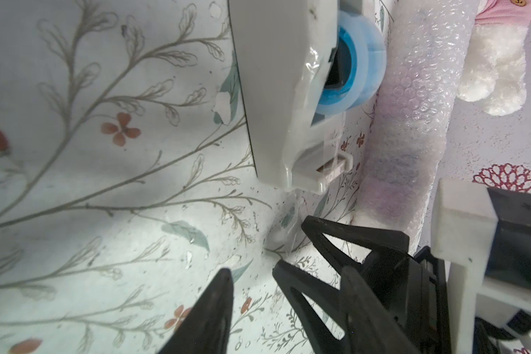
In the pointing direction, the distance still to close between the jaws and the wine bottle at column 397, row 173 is fourteen centimetres.
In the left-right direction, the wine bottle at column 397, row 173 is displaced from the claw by eleven centimetres to the right.
